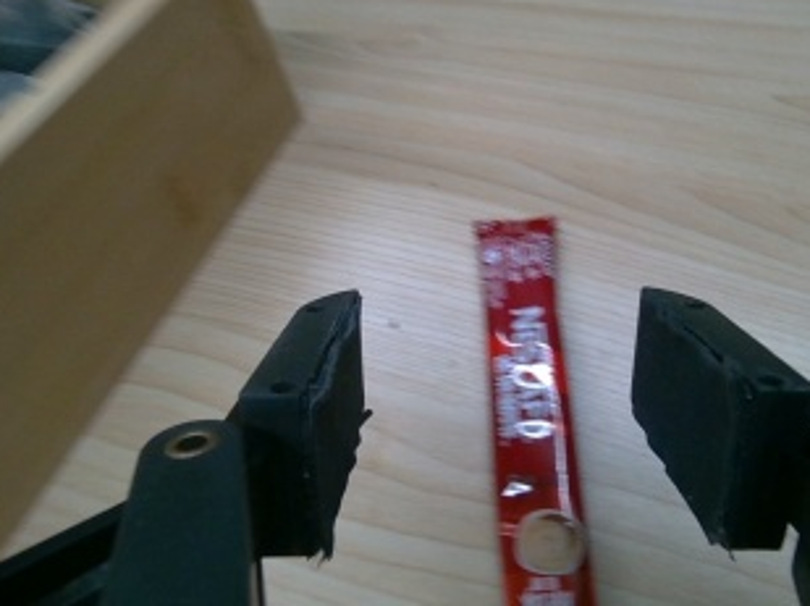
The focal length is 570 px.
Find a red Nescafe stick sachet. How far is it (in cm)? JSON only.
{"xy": [543, 536], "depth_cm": 13.0}
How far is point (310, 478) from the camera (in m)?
0.071
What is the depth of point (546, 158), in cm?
21.2
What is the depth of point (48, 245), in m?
0.150
